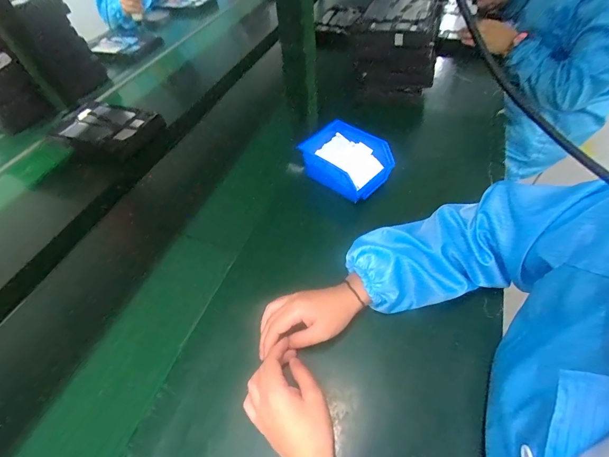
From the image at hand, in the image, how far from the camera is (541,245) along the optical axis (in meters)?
0.32

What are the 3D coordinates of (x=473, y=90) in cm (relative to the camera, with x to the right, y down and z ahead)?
(42.7, -34.7, 79.1)

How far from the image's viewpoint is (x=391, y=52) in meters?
0.67

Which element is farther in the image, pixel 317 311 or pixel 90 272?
pixel 90 272

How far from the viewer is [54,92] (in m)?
0.80

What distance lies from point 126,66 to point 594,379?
132.6 centimetres

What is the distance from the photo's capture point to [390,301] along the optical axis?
1.336 feet

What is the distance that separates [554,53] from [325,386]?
35.57 inches

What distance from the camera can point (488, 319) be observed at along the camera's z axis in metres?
0.42

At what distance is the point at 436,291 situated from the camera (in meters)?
0.40

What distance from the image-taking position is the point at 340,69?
773 millimetres

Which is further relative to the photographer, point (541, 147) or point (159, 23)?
point (159, 23)

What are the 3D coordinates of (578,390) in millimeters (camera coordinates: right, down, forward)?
(177, 104, 202)

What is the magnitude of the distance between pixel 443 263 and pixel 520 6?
869 millimetres

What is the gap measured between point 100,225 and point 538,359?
92.2cm

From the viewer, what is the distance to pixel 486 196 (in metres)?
0.42

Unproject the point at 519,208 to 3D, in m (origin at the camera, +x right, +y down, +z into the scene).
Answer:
(0.243, -0.022, 0.355)

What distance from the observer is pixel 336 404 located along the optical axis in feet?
1.23

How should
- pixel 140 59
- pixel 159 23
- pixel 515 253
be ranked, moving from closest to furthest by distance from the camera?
pixel 515 253, pixel 140 59, pixel 159 23

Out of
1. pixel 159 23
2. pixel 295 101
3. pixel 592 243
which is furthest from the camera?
pixel 159 23

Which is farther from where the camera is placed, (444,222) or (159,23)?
(159,23)

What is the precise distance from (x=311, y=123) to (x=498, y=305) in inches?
16.88

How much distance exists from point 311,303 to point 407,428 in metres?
0.18
